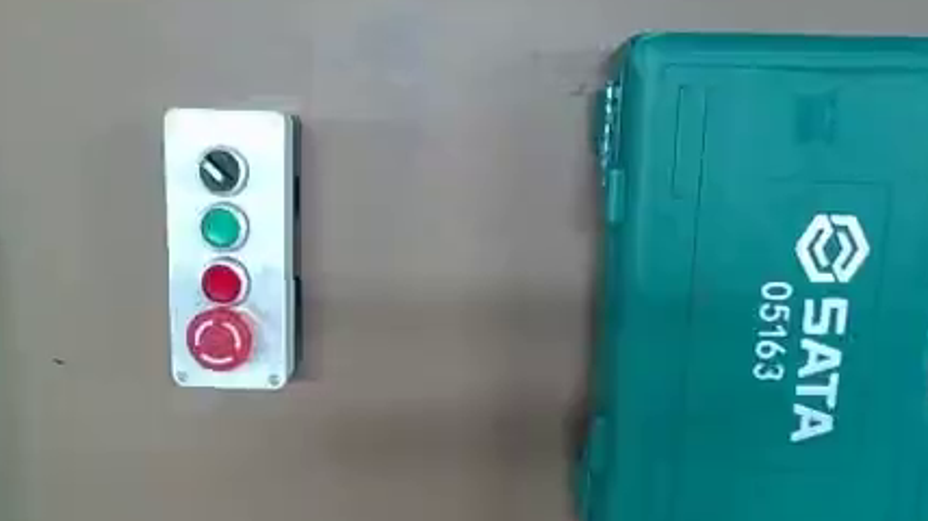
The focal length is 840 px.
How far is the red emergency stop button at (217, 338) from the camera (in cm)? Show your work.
True size ≈ 3.8 cm
Edge pixels: (187, 338), (252, 338)
Size in the image = 252 − 187 = 65 px
Distance from the camera = focal length × true size ÷ size in the image = 840 × 3.8 ÷ 65 = 49.1 cm
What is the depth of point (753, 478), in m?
0.522
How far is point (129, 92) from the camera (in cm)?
55.0
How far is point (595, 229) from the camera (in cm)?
56.5
